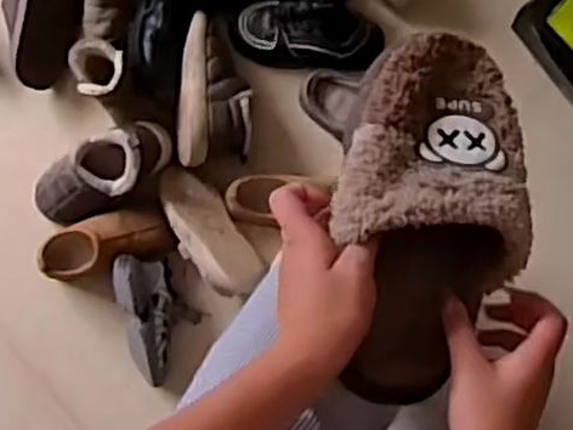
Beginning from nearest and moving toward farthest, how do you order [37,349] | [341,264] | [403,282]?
[341,264]
[403,282]
[37,349]

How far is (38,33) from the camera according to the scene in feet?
4.795

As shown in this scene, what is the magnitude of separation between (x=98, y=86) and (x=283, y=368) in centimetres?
100.7

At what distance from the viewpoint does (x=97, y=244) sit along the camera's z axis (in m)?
1.405

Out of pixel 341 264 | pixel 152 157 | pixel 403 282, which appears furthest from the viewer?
pixel 152 157

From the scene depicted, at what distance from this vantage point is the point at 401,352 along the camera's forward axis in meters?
0.567

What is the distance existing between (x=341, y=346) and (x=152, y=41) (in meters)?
1.059

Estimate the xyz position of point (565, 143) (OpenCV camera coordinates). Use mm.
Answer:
(552, -141, 1587)

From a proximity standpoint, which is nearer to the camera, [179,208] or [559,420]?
[179,208]

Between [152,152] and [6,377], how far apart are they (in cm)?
73.9

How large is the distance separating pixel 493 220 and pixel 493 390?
0.350 ft

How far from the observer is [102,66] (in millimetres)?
1407

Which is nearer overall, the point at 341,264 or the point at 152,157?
the point at 341,264

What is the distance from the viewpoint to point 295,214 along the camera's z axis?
0.521 meters

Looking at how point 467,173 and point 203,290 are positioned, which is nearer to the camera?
point 467,173

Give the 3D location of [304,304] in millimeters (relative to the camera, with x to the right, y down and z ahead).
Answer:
(11, 55, 495)

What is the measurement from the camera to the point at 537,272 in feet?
5.435

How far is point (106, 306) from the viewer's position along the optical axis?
4.784 feet

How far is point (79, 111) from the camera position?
152.2 cm

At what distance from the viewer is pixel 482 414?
49.1 centimetres

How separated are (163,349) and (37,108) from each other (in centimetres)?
53.7

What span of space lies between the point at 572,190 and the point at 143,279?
2.837 feet

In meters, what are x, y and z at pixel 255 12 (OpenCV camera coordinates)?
(-0.055, -0.360, 1.422)
